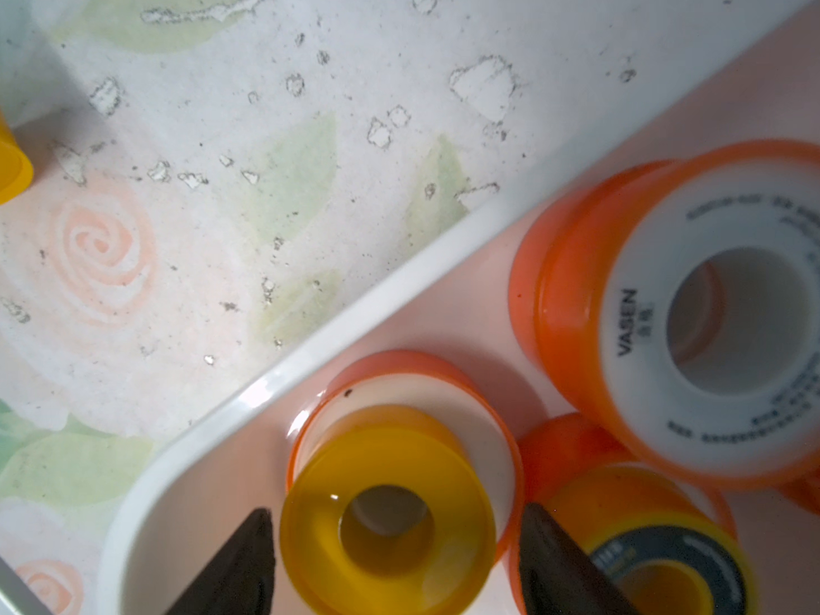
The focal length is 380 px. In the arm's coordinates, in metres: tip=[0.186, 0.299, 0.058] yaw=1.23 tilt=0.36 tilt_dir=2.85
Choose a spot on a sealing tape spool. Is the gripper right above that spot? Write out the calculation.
Sealing tape spool: at (767, 220)
Going straight down, the gripper lands at: (391, 437)
Gap right in the image ≈ 0.076 m
Gap up in the image ≈ 0.069 m
Image right, in the arm's axes = (cos(yaw), sin(yaw)) = (cos(1.23), sin(1.23)) = (0.334, 0.942)
Image up, in the arm's axes = (-sin(yaw), cos(yaw)) = (-0.942, 0.334)
Move = gap right · image right + gap up · image up = 0.076 · (0.334, 0.942) + 0.069 · (-0.942, 0.334) = (-0.040, 0.095) m
Target = tip + move = (0.186, 0.299) + (-0.040, 0.095) = (0.146, 0.394) m
Distance to move = √((-0.040)² + 0.095²) = 0.103 m
Lined up (within 0.02 m)? 0.103 ≥ 0.02, so no
